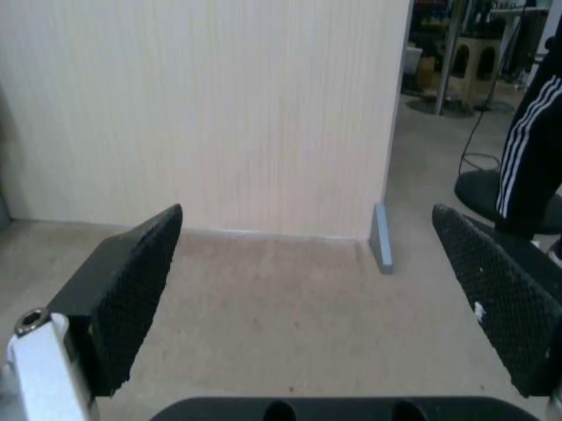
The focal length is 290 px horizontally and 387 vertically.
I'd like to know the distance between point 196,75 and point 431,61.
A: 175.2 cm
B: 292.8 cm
B
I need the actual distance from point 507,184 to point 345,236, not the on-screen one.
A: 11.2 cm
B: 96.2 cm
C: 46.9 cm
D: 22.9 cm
C
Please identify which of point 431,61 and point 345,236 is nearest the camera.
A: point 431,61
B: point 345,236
B
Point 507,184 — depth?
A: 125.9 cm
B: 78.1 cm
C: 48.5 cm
B
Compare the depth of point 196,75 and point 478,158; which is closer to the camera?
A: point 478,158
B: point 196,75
B
